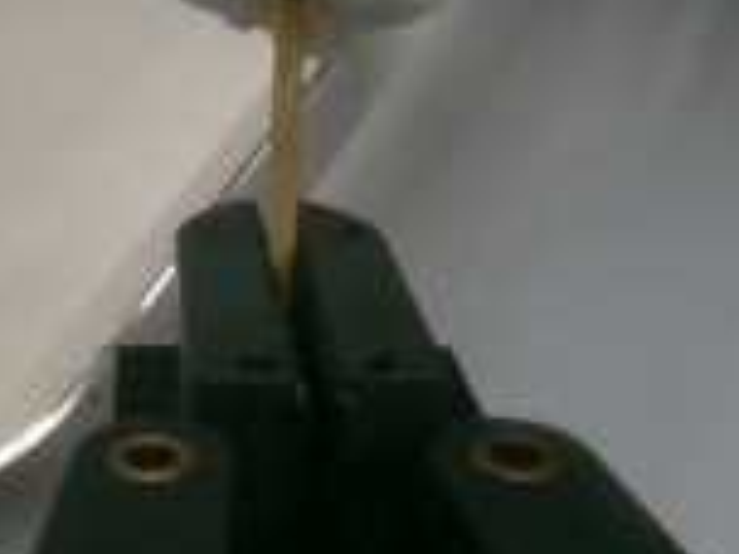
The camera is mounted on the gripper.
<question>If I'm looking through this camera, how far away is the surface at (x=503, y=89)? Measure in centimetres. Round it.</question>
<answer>Around 20 cm.</answer>
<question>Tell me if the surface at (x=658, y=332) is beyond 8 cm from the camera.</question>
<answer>Yep.</answer>
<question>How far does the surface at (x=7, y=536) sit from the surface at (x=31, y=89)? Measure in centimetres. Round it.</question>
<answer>Around 8 cm.</answer>
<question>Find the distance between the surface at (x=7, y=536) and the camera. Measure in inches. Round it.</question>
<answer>Around 5 in.</answer>
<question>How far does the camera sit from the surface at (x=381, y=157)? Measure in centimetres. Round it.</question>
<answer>Around 19 cm.</answer>
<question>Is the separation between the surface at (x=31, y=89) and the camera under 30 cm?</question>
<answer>Yep.</answer>
